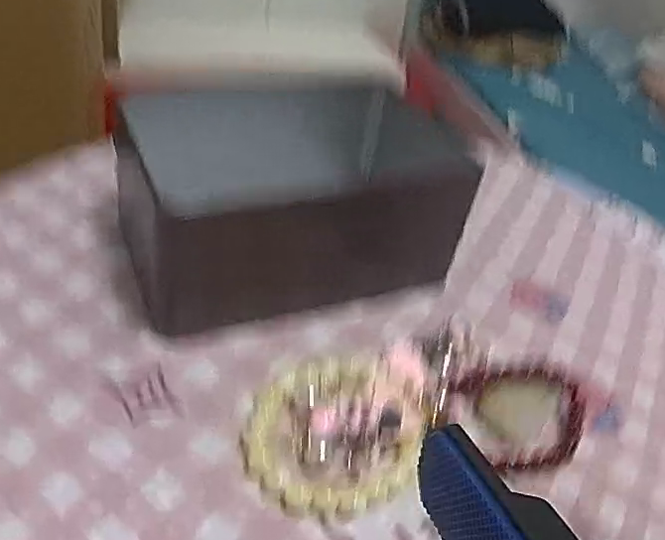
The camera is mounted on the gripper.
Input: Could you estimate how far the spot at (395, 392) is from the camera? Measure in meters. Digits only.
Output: 0.25
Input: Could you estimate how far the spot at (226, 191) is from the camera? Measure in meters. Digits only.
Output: 0.21
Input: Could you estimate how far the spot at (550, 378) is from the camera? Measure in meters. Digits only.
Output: 0.25
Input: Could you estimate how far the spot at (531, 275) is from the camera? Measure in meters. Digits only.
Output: 0.33
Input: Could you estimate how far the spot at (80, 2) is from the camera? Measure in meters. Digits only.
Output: 0.75
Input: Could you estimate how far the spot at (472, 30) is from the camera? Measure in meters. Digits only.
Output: 1.36
